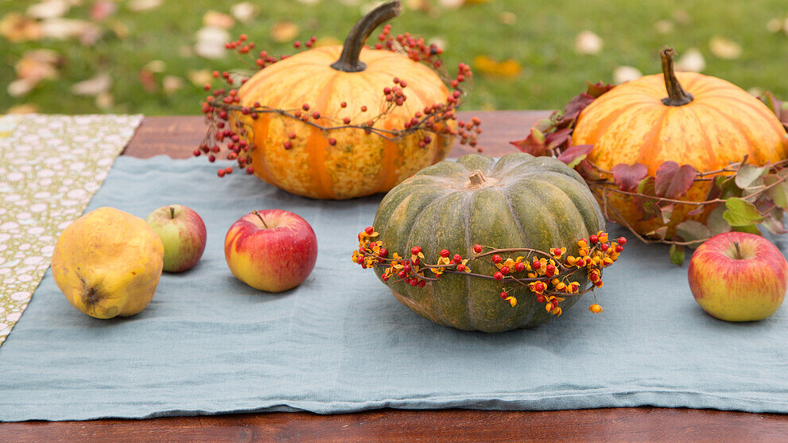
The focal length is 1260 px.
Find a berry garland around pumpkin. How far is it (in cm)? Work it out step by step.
Location: (338, 111)
Edge pixels: (209, 127), (463, 98)
Size in the image = √((463 - 209)² + (127 - 98)²) = 256 px
Physical size ≈ 23.6 cm
Depth = focal length × physical size / size in the image = 1260 × 23.6 / 256 = 116.2 cm
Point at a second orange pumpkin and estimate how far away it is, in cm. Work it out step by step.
Location: (678, 133)
Edge pixels: (571, 141), (779, 124)
Size in the image = √((779 - 571)² + (141 - 124)²) = 209 px
Physical size ≈ 17.9 cm
Depth = focal length × physical size / size in the image = 1260 × 17.9 / 209 = 107.9 cm
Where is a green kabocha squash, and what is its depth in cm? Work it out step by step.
Location: (484, 230)
Edge pixels: (359, 261), (600, 214)
Size in the image = √((600 - 359)² + (261 - 214)²) = 246 px
Physical size ≈ 18.3 cm
Depth = focal length × physical size / size in the image = 1260 × 18.3 / 246 = 93.7 cm
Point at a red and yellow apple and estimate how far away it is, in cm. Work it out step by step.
Location: (738, 277)
Edge pixels: (689, 268), (786, 285)
Size in the image = √((786 - 689)² + (285 - 268)²) = 98 px
Physical size ≈ 7.5 cm
Depth = focal length × physical size / size in the image = 1260 × 7.5 / 98 = 96.4 cm
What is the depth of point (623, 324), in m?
0.974
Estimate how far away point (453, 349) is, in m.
0.944
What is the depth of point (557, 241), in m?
0.931
